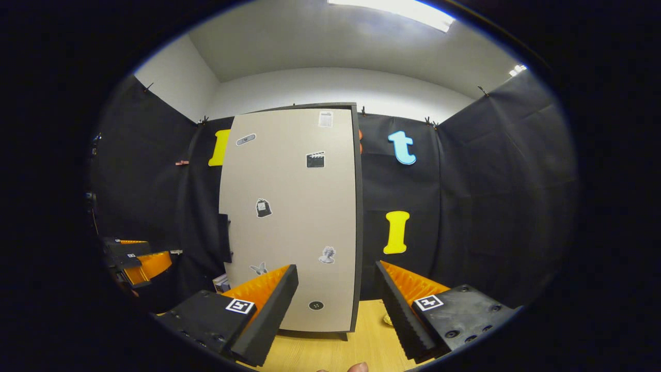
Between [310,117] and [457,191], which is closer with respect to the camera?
[310,117]

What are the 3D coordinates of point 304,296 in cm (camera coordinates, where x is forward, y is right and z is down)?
(35.3, -7.2, 32.4)

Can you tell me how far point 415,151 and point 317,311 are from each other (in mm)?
1241

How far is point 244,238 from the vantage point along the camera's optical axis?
37.5 centimetres

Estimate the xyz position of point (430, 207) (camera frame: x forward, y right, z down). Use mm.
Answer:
(1026, 702, 141)

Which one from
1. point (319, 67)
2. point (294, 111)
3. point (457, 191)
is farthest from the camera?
point (319, 67)

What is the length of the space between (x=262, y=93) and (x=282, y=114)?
112.5 centimetres

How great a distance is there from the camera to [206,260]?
2.049ft

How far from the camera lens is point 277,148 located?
420 millimetres

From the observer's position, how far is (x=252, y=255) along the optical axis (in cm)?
36.8

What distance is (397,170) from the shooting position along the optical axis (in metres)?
1.08

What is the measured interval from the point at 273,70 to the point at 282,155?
1.63 m

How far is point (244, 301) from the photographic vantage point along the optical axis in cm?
6.5

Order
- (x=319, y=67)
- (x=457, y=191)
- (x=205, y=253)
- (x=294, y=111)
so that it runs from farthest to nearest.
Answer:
(x=319, y=67) → (x=457, y=191) → (x=205, y=253) → (x=294, y=111)

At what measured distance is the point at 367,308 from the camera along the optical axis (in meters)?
0.66

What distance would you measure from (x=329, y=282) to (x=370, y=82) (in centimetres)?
177.4

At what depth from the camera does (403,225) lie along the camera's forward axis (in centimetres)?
101.2

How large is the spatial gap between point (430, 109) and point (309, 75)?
126.1 centimetres

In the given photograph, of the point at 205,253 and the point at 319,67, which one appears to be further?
the point at 319,67

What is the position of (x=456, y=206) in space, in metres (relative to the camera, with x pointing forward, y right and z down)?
(0.853, 0.810, 0.126)

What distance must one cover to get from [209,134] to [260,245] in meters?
0.88

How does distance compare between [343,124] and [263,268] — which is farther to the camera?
[343,124]

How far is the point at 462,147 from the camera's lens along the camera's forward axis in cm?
81.4
